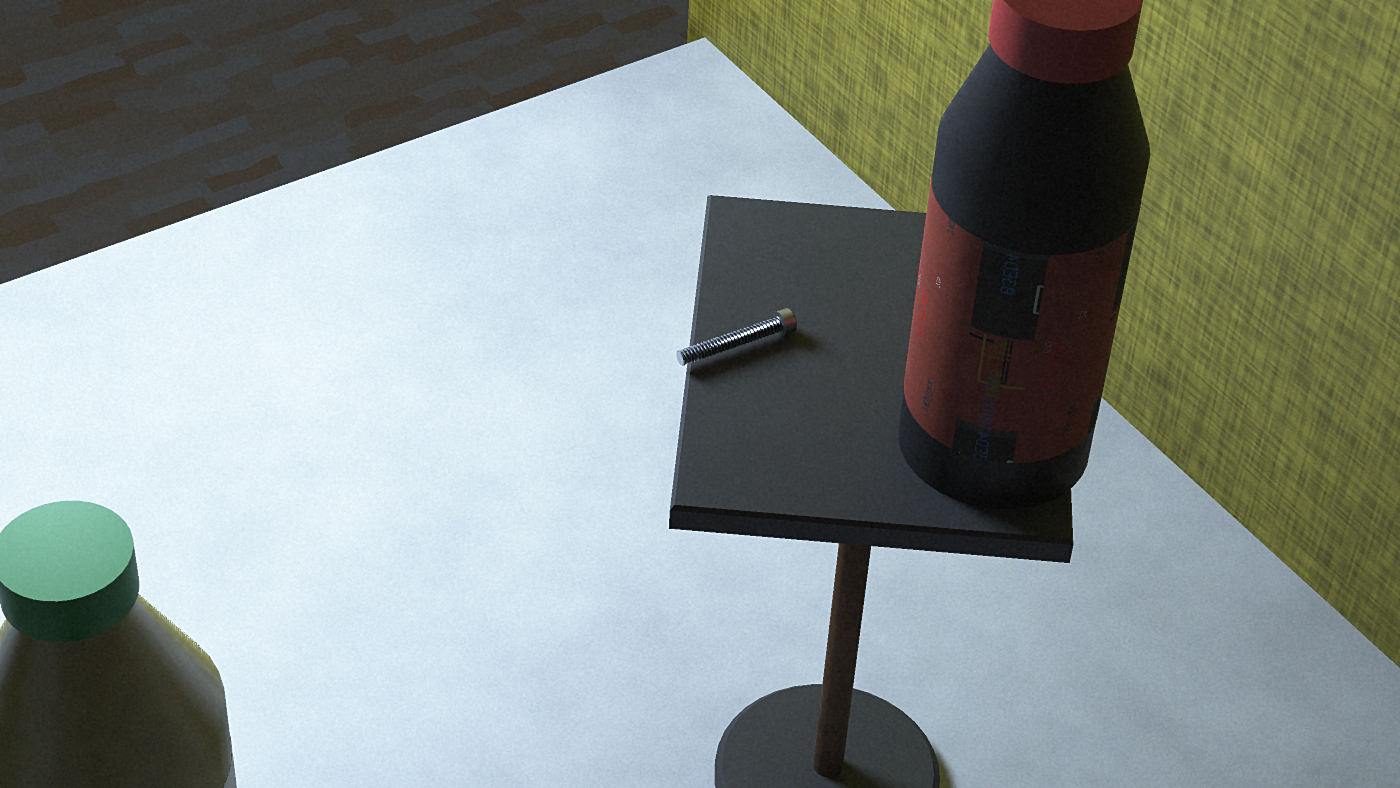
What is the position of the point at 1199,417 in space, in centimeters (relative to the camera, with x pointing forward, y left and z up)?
(83.1, -16.0, -0.8)

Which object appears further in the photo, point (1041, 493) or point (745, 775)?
point (745, 775)

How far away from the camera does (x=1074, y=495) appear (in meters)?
0.838

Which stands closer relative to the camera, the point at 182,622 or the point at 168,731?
the point at 168,731

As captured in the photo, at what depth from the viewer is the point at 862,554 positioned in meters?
0.677

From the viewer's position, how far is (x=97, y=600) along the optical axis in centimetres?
55.3

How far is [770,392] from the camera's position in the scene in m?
0.623

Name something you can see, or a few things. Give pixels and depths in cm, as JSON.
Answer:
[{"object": "bottle", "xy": [1025, 255], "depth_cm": 54.6}]

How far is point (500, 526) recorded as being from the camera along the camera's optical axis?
0.817 meters

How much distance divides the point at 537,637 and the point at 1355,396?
0.253 meters

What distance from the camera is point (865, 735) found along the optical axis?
75.1cm

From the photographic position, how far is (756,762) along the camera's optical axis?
0.742 meters

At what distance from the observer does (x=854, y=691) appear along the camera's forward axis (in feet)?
2.503

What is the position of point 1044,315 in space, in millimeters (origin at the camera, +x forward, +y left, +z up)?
(557, -74, 17)

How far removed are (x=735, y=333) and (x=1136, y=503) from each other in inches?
9.83

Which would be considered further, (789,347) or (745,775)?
(745,775)

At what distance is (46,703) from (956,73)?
16.71 inches

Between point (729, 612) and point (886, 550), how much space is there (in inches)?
2.25
